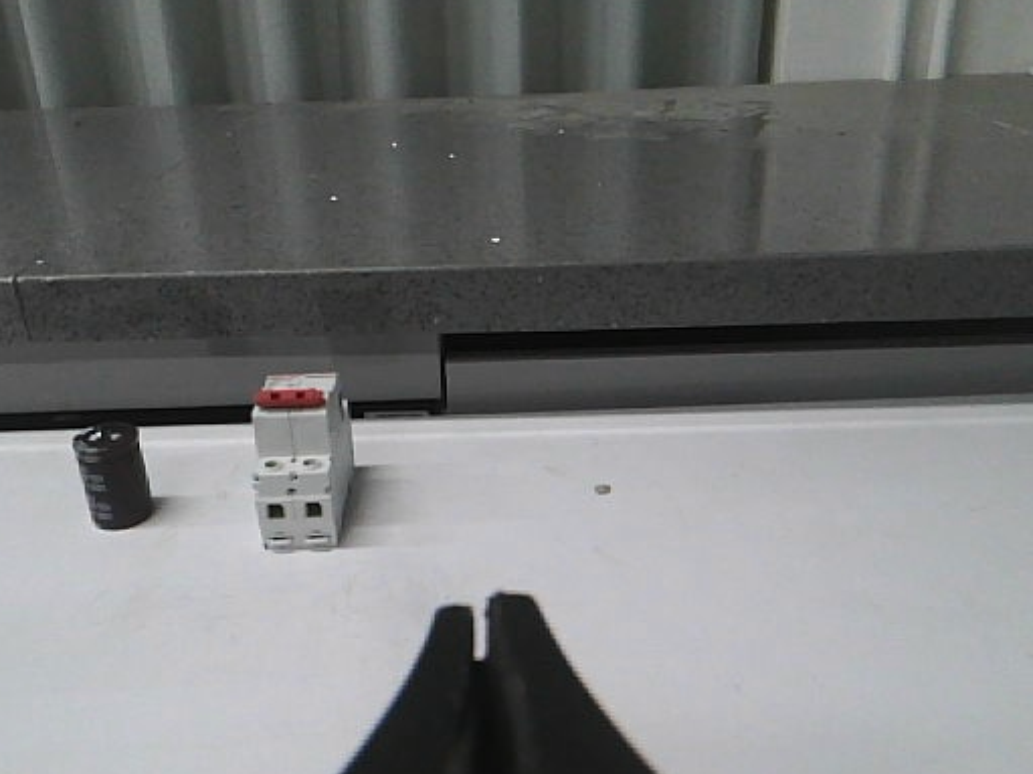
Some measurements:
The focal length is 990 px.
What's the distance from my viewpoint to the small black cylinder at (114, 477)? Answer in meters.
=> around 0.484 m
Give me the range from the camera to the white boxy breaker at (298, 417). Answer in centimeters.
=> around 45.8 cm
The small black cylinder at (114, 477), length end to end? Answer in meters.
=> around 0.052 m
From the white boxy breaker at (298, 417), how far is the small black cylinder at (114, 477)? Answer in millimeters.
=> around 101 mm
